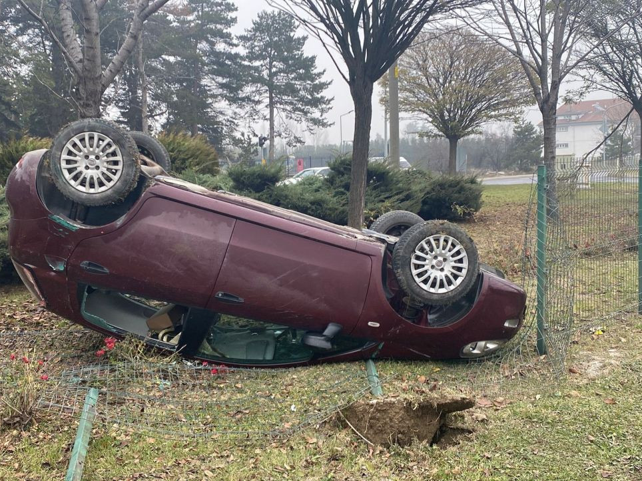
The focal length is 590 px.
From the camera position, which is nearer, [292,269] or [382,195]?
[292,269]

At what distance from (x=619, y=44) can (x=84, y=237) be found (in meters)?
14.6

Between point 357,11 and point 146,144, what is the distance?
4.18 metres

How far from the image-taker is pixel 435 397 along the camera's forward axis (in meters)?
3.97

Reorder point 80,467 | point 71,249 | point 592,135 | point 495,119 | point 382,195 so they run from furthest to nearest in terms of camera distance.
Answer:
point 592,135 > point 495,119 > point 382,195 > point 71,249 > point 80,467

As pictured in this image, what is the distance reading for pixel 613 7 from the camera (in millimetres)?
13854

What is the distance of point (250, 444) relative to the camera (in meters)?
3.94

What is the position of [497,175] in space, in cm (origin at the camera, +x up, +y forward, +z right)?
(485, 4472, 1325)

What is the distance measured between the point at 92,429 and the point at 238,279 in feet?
5.13

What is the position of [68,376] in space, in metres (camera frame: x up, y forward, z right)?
(-1.12, 4.78, -2.07)

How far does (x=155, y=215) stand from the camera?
4.73 meters

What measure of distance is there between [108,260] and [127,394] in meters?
1.07

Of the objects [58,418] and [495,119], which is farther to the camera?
[495,119]

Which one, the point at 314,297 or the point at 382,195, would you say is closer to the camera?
the point at 314,297

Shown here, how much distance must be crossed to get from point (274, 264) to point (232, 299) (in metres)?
0.44

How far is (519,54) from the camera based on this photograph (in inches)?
471

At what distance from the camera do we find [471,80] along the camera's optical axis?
23.1 m

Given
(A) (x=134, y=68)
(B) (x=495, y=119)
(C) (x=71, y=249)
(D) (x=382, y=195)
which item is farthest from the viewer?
(A) (x=134, y=68)

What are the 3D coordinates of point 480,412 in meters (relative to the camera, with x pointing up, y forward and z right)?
(-1.27, 4.40, 1.18)

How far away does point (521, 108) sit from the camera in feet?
83.9

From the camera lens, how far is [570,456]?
3646 millimetres

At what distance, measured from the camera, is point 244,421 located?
14.0ft

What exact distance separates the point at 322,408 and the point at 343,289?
3.35 feet
